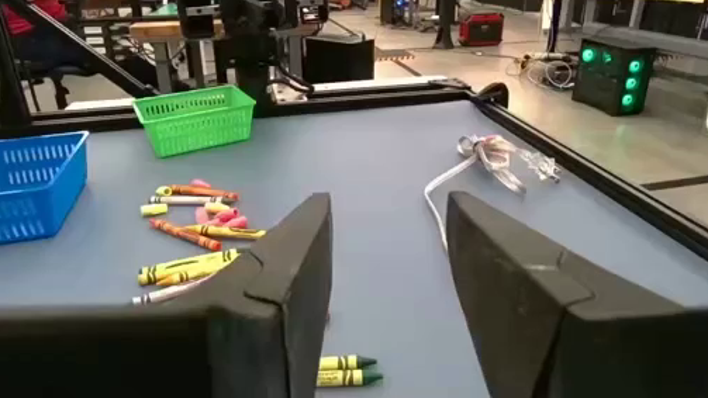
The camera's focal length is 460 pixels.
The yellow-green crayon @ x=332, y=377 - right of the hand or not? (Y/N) N.
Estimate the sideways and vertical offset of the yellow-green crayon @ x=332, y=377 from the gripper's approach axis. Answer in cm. 2.0 cm left and 17.5 cm down.
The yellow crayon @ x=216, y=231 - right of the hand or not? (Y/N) N.
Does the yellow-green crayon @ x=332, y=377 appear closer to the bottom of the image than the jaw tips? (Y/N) Y.
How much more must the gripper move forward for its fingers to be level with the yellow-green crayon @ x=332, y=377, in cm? 11.4 cm.
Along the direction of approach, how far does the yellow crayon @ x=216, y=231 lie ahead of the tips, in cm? 27.2 cm.
